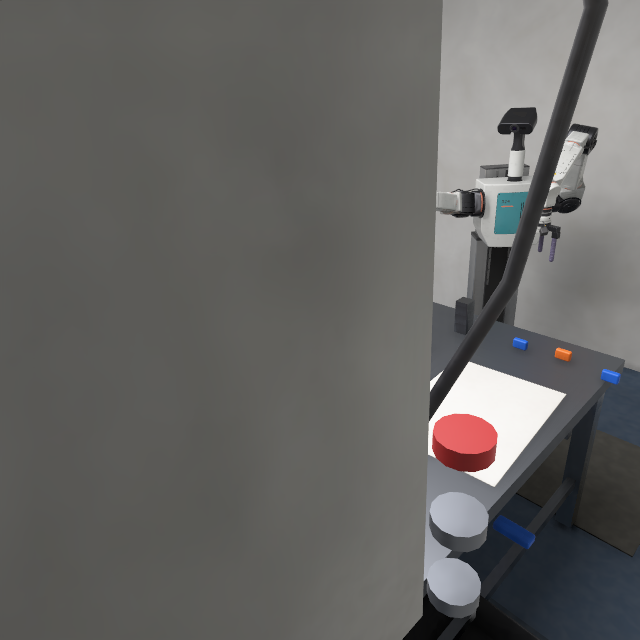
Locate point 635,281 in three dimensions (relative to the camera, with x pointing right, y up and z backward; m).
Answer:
(1.759, 0.215, -2.692)

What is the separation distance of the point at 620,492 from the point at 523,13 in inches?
97.73

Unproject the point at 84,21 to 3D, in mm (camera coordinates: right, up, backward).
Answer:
(-69, 87, -141)

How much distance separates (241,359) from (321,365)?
5.3cm

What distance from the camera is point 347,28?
20.6 cm

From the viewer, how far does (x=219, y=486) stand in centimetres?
23.0

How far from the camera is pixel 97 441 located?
181mm

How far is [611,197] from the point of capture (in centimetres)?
263.4

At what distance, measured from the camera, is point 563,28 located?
252.4cm

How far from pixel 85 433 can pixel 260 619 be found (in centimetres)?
17.8

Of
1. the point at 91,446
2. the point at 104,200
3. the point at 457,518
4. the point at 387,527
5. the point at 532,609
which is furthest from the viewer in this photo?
the point at 532,609

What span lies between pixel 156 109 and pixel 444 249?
3562 millimetres

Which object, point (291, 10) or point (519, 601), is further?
point (519, 601)

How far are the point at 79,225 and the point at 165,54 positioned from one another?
63 mm

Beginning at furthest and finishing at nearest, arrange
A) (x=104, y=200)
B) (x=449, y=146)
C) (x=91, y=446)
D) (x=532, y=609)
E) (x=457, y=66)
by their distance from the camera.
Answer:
(x=449, y=146), (x=457, y=66), (x=532, y=609), (x=91, y=446), (x=104, y=200)

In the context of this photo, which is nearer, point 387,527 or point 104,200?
point 104,200

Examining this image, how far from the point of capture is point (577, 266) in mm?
2896

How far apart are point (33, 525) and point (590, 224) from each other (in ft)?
10.271

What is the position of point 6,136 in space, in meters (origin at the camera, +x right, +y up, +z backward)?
(-0.088, 0.052, -0.136)

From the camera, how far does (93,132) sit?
15.1cm

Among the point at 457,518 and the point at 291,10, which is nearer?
the point at 291,10

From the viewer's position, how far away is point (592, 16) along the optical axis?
1.353 feet

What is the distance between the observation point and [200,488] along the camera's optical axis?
0.729ft
